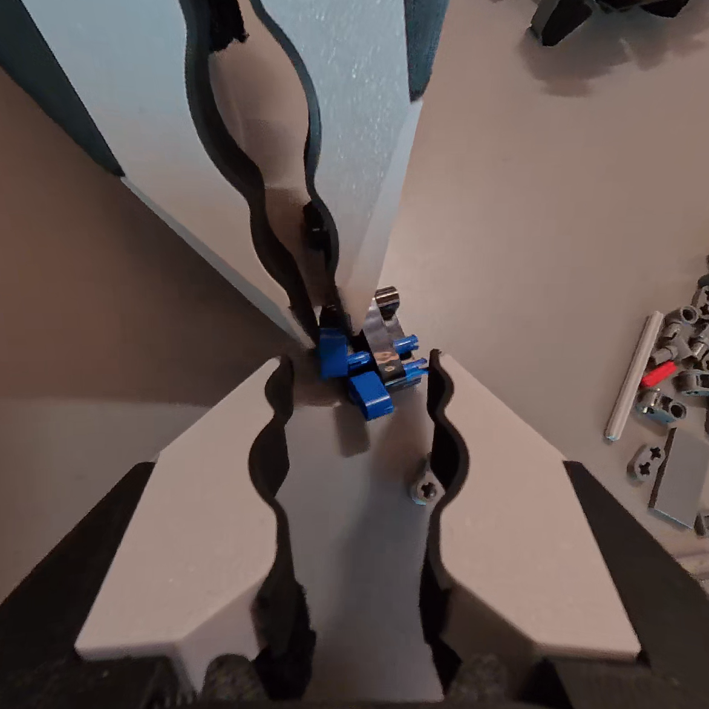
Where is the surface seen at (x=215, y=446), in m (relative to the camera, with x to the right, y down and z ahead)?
(-0.027, 0.019, 0.094)

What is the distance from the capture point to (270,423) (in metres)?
0.101

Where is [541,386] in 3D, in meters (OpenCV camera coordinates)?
(0.067, 0.013, 0.172)

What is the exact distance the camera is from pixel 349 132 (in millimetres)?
104

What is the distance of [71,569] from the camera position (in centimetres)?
6.9

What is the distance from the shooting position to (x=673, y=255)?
20.2cm

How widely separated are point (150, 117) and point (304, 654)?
0.446 feet

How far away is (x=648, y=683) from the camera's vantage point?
0.177 ft

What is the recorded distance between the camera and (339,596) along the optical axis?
0.136 meters

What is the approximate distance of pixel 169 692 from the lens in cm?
5.6

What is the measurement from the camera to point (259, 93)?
0.626 ft

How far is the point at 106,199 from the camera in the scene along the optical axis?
166mm

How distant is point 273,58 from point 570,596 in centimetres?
20.4

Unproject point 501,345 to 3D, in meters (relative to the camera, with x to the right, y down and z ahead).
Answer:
(0.053, -0.002, 0.174)
